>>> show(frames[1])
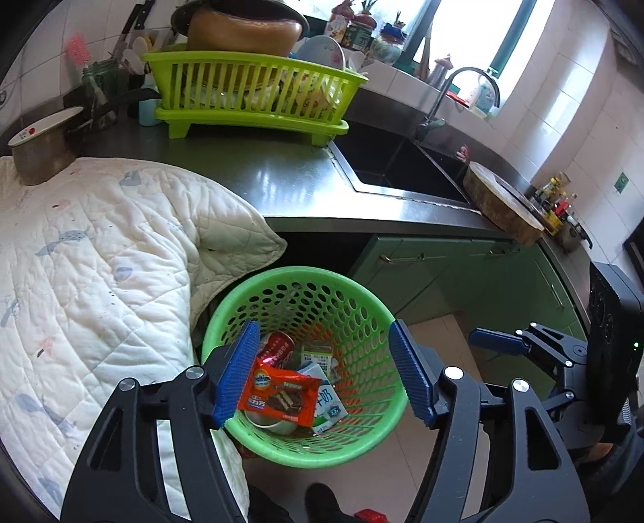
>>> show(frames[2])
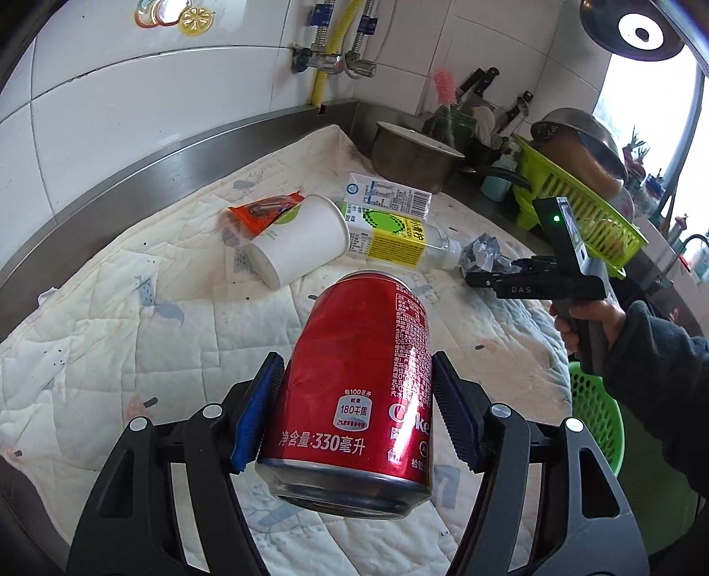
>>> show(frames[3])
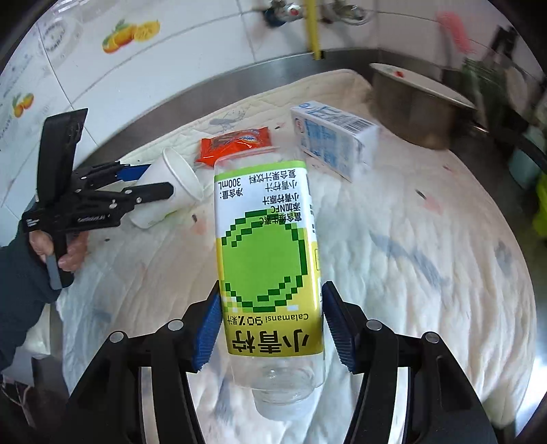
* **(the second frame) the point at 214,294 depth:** 0.24 m.
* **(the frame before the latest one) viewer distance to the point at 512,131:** 0.62 m.
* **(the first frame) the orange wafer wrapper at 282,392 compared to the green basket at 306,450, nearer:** The green basket.
